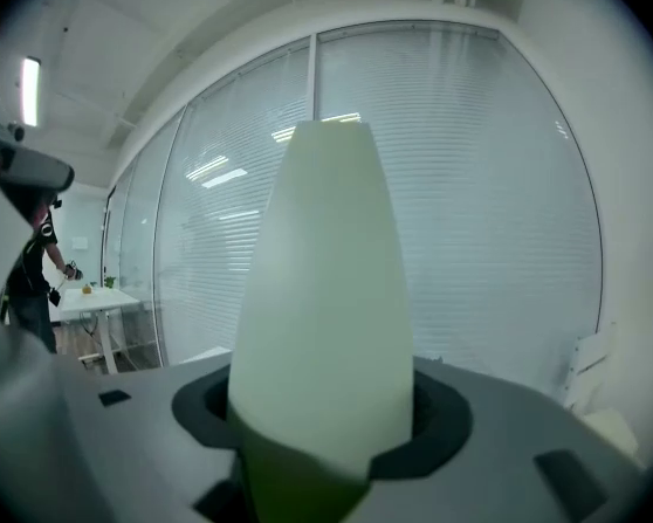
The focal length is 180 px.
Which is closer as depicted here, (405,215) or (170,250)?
(405,215)

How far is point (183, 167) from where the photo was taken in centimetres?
80.6

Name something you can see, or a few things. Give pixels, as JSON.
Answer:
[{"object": "slab", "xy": [322, 290]}]

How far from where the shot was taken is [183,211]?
769 mm

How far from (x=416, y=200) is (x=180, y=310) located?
3.785 feet

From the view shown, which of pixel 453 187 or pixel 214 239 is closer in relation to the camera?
pixel 453 187

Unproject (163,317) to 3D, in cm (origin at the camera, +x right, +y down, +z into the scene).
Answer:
(-101.0, 35.4, 82.8)

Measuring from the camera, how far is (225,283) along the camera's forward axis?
0.653m

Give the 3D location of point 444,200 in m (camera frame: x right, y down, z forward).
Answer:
(0.329, -0.169, 0.430)

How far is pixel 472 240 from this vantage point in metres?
0.404

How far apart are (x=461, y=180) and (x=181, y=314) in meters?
1.307

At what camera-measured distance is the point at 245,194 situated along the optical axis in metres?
0.635

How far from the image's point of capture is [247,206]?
627 mm

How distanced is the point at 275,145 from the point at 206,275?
622 millimetres

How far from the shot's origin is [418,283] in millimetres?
445

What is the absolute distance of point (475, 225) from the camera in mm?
402

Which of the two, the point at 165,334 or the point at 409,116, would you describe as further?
the point at 165,334

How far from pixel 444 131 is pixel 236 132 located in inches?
34.22
